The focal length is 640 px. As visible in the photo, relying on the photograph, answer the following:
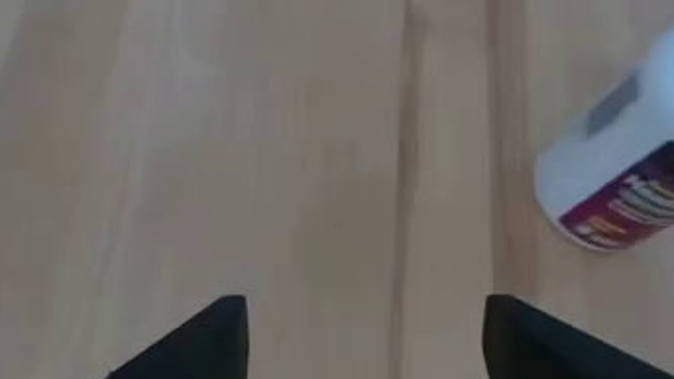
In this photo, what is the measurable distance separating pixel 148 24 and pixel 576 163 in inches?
8.21

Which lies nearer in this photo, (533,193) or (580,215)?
(580,215)

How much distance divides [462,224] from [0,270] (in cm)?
19.8

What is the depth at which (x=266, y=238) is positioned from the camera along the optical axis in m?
0.273

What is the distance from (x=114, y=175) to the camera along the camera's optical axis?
269 mm

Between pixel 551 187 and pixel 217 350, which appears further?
pixel 551 187

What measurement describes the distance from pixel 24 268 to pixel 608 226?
0.800 ft

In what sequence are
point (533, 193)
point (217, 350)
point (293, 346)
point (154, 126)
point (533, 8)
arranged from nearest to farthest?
point (217, 350)
point (293, 346)
point (154, 126)
point (533, 193)
point (533, 8)

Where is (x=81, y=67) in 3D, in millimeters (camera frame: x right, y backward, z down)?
(-118, -289, -56)

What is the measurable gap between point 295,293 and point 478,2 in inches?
7.88

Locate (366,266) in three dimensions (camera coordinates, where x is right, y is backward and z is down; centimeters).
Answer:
(1.2, -27.7, 3.4)

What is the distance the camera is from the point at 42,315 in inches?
9.36

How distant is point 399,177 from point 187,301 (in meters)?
0.113

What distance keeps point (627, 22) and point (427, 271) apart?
21.1 centimetres

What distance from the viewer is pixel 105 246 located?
10.04 inches

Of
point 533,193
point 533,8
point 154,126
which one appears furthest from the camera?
point 533,8

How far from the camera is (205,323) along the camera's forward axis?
9.3cm

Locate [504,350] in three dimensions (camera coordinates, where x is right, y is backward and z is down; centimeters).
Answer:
(2.5, -9.6, 2.4)

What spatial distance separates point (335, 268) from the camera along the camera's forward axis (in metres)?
0.274

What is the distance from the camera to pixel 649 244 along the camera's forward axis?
0.316m

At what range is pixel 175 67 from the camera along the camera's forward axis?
300 mm

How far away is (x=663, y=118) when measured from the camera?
0.232 meters
